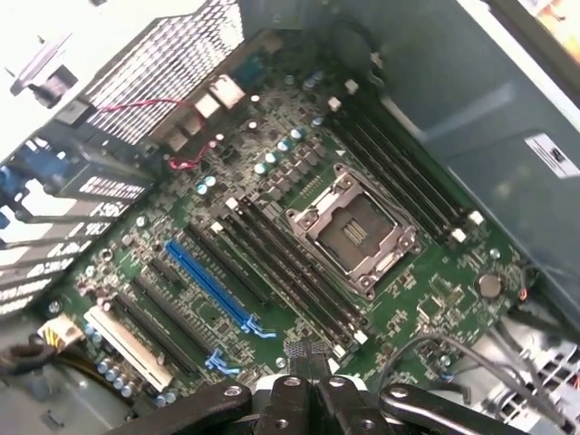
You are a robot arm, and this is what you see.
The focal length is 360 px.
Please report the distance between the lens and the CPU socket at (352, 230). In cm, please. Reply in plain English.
The range from the camera to the CPU socket at (352, 230) is 30.4 cm.
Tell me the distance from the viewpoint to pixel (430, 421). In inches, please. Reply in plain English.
Pixel (430, 421) sits 3.3 in from the camera.
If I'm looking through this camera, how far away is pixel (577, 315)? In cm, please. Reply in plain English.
Measured from the camera, pixel (577, 315) is 31.1 cm away.
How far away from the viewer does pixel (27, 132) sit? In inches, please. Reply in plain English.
Relative to the camera, pixel (27, 132) sits at a depth of 5.8 in.
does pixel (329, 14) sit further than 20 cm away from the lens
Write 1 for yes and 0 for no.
1
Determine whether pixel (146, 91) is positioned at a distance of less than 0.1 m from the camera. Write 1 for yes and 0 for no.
0
